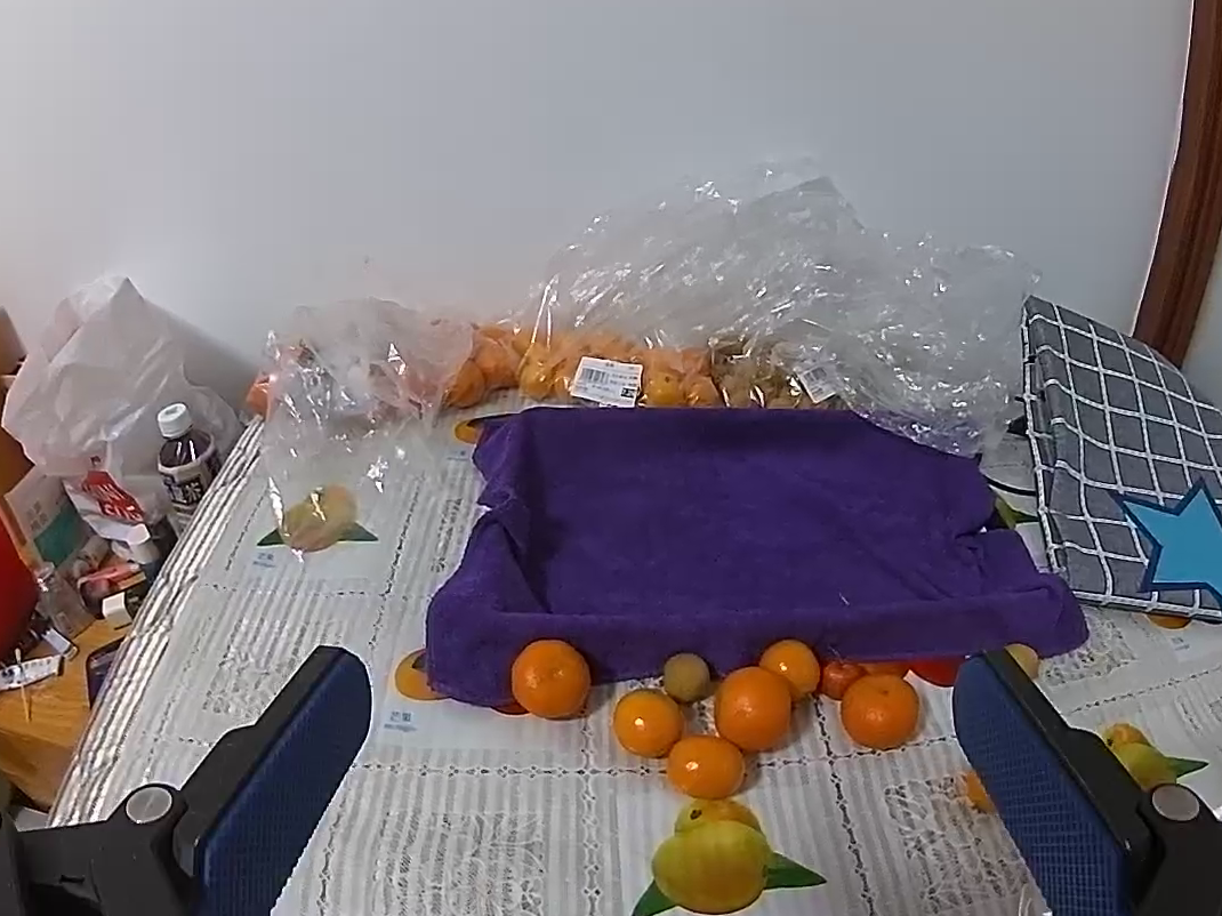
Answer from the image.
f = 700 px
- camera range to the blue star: 428 millimeters.
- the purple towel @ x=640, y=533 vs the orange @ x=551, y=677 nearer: The orange.
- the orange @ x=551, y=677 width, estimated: 41 millimeters.
